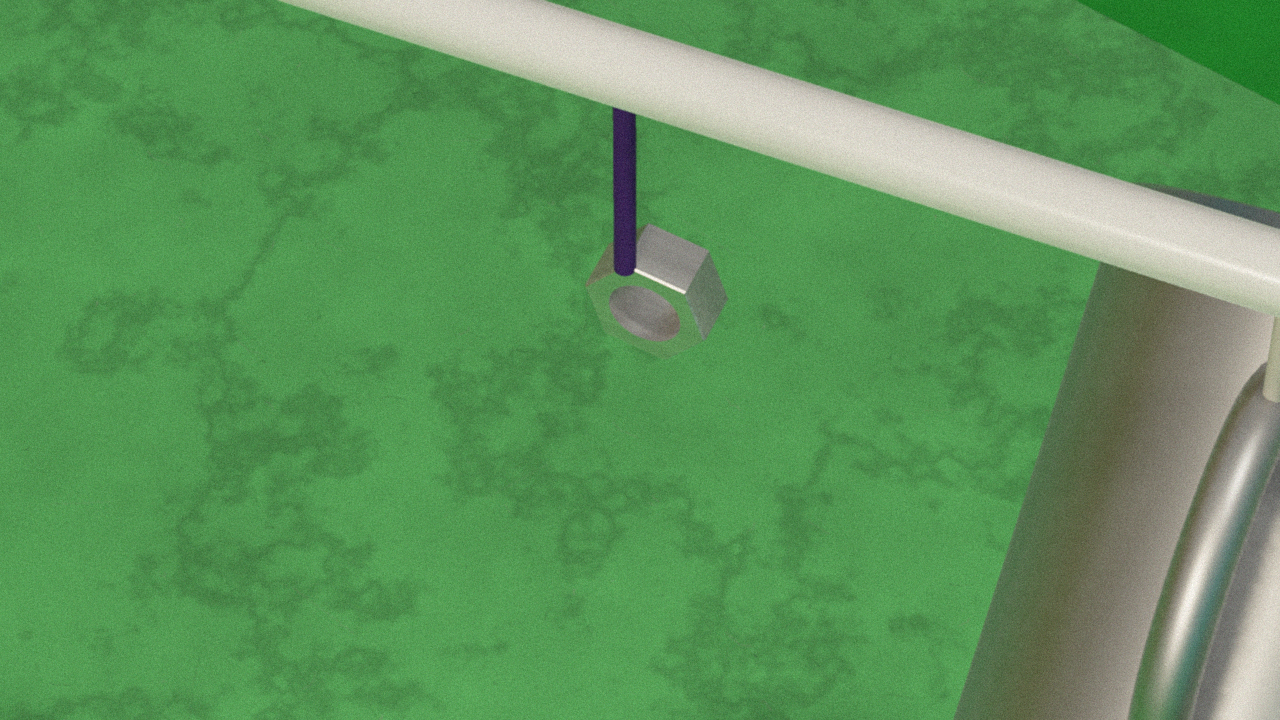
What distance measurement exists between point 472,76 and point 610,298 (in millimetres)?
489

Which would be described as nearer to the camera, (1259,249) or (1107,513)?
(1259,249)

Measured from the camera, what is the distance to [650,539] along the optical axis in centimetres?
113.6

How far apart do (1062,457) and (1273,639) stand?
0.166ft

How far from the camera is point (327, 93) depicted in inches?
48.69

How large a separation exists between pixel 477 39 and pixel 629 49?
2.5 centimetres

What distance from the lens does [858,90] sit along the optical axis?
123.8 centimetres

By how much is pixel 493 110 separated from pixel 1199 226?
0.564m

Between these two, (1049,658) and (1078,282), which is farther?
(1078,282)

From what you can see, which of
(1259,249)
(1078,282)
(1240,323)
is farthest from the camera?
(1078,282)

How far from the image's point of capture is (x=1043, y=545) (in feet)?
2.494

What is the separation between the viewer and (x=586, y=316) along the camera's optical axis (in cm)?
118.4

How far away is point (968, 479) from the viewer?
114.9cm

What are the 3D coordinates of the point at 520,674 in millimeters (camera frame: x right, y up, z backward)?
(-29, -77, -1109)

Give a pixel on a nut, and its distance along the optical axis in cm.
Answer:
(659,294), 75.1 cm

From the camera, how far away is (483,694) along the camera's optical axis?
1.105 metres

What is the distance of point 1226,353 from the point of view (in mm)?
734

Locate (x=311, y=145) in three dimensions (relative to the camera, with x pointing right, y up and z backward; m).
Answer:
(-0.088, 0.058, -1.224)
